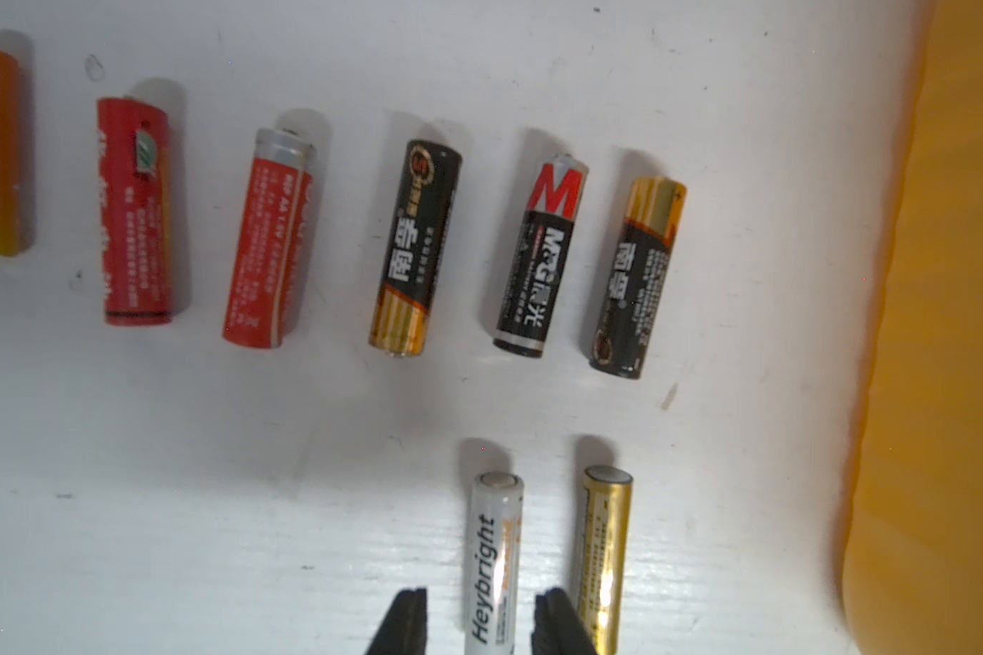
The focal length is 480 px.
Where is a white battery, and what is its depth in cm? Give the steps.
Location: (493, 572)
Edge pixels: (466, 572), (518, 575)
Size in the image = √((518 − 466)² + (575 − 572)²) = 52 px
Physical size ≈ 1.4 cm
Distance = focal length × physical size / size in the image = 480 × 1.4 / 52 = 12.9 cm
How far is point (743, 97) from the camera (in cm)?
13.2
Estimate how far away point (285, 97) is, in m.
0.12
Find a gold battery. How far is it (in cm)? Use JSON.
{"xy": [604, 561], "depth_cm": 12.9}
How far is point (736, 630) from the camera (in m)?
0.15
